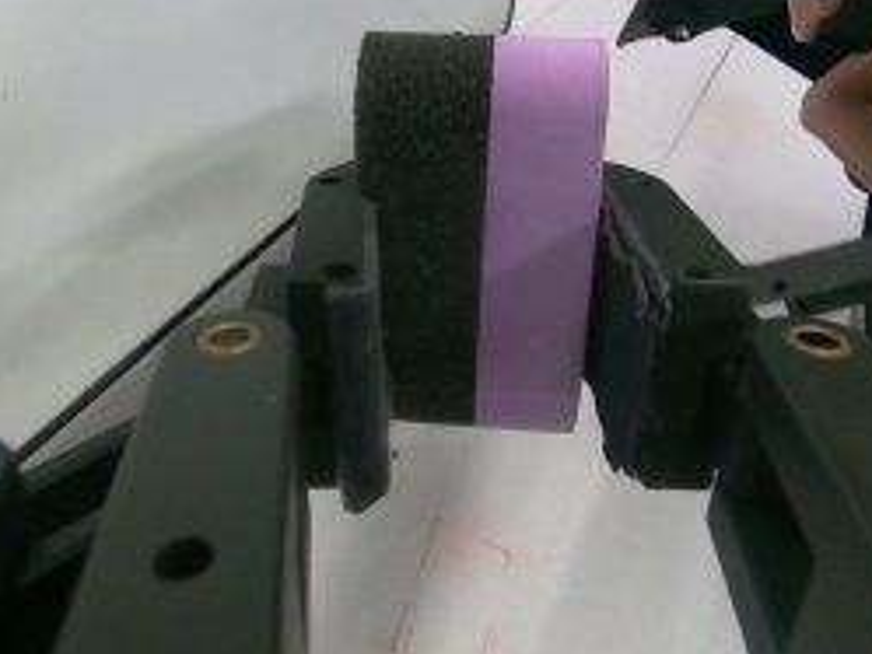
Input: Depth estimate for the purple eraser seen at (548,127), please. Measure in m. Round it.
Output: I'd estimate 0.10 m.
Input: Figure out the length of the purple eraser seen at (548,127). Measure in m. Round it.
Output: It comes to about 0.05 m.
